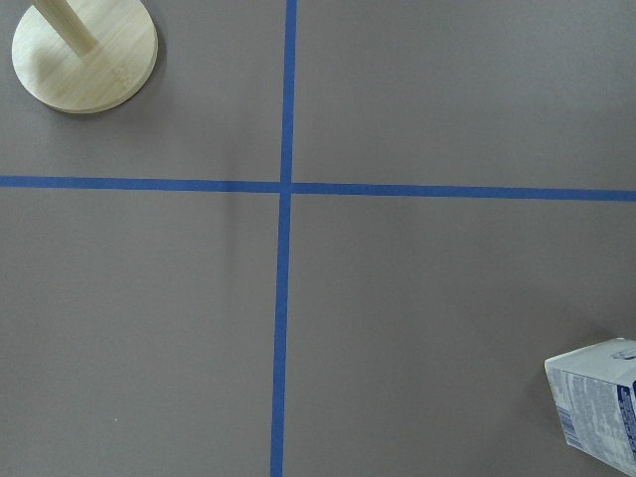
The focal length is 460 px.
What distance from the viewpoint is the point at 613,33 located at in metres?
0.440

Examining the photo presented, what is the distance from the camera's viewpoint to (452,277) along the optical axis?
0.400 meters

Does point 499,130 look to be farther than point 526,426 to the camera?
Yes

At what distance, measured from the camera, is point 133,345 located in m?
0.384

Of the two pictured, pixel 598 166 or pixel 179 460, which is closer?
pixel 179 460

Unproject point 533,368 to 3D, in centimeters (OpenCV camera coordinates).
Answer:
(18.1, 10.7, 39.0)

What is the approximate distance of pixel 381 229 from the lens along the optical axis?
40.5cm

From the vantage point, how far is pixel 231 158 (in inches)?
16.17

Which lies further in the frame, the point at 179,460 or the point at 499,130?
the point at 499,130

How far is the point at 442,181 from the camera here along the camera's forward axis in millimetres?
413

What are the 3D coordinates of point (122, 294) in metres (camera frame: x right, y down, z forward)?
(-0.165, 0.045, 0.391)

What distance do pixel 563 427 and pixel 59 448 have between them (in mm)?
411

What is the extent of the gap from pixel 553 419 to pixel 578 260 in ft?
0.451

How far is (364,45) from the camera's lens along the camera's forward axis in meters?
0.431

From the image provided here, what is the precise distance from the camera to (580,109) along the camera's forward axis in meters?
0.427

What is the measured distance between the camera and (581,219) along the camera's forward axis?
0.411m

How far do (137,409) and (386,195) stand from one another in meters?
0.276

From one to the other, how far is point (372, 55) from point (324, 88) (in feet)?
0.184

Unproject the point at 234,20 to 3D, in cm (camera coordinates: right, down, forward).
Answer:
(-7.9, -20.6, 43.1)

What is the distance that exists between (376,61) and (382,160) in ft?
0.314

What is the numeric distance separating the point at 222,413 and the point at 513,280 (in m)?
0.271
